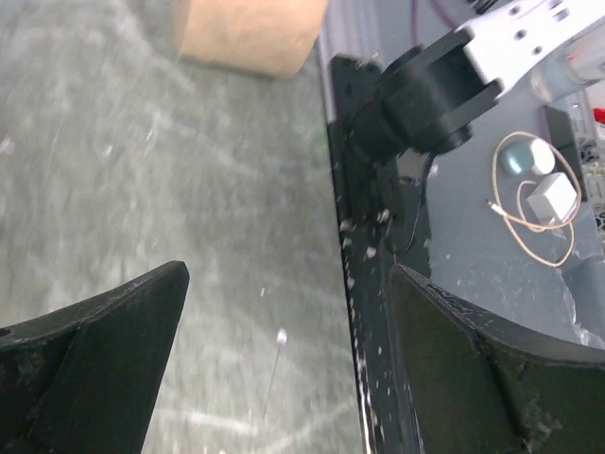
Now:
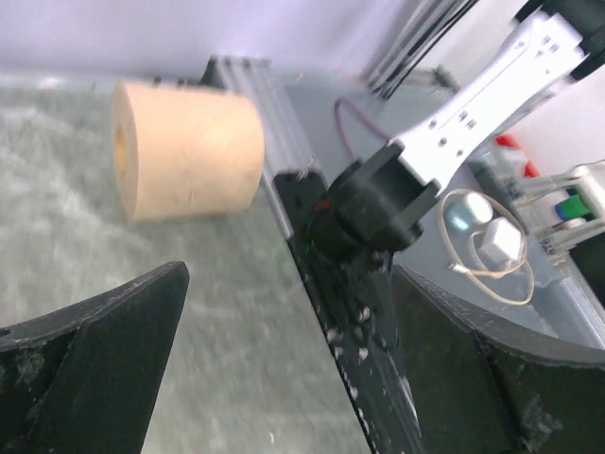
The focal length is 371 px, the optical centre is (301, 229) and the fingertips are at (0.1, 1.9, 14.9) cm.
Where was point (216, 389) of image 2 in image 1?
[223, 234]
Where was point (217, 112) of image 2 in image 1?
out of view
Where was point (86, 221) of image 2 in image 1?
[137, 46]
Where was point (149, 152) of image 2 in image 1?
out of view
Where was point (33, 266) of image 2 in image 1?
[82, 73]
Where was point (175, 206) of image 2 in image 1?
[223, 47]
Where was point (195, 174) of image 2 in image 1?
[249, 12]
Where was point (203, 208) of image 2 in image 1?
[251, 61]
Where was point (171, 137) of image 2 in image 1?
out of view
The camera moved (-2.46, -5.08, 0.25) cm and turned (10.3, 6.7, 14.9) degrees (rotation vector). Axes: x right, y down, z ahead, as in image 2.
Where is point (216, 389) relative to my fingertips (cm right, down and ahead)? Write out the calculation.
Match in image 1: (223, 234)
Lens distortion: small
Corrected for the turn = (223, 234) rotated by (-10.3, -6.7, -14.9) degrees = (187, 329)
Parallax in y = 329 − 389 = -60 px
Pixels from centre = 329 − 229 = 100 px
Depth = (focal length × move down − pixels from centre × move ahead) / parallax = (371 × (-5.08) − 100 × 0.25) / (-60) = (-1884.68 − 25) / (-60) = -1909.68 / (-60) = 31.8 cm
Right of the camera = (x − centre x) × depth / focal length = (216 − 301) × 31.8 / 371 = -7.3 cm
Down from the camera = (y − centre y) × depth / focal length = (389 − 229) × 31.8 / 371 = 13.7 cm
Offset = (right, down, depth) − fingertips = (-7.3, 13.7, 31.8) − (0.1, 1.9, 14.9) = (-7.4, 11.8, 16.9) cm
Between the fingers? no
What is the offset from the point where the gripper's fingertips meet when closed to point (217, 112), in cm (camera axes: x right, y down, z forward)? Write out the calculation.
Match in image 1: out of view, so can't triangulate
Depth ≈ 31.0 cm
Right of the camera = (x − centre x) × depth / focal length = (217 − 301) × 31.0 / 371 = -7.0 cm
Down from the camera = (y − centre y) × depth / focal length = (112 − 229) × 31.0 / 371 = -9.8 cm
Offset = (right, down, depth) − fingertips = (-7.0, -9.8, 31.0) − (0.1, 1.9, 14.9) = (-7.1, -11.7, 16.1) cm
Between the fingers? no
